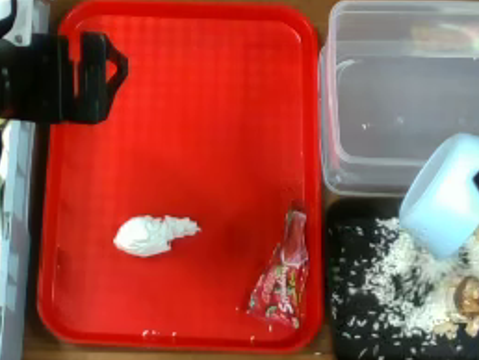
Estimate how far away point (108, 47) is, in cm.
62.1
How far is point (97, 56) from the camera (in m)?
0.62
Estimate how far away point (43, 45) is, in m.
0.60
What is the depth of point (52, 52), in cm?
60.2
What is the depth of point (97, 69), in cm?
61.1
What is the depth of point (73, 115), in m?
0.63
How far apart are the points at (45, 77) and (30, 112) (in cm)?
3.0
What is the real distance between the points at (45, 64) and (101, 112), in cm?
5.3
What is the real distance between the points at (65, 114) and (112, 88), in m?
0.06
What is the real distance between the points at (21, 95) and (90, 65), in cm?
5.4
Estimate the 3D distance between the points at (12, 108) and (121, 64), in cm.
10.8
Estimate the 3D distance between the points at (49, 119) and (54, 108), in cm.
1.0
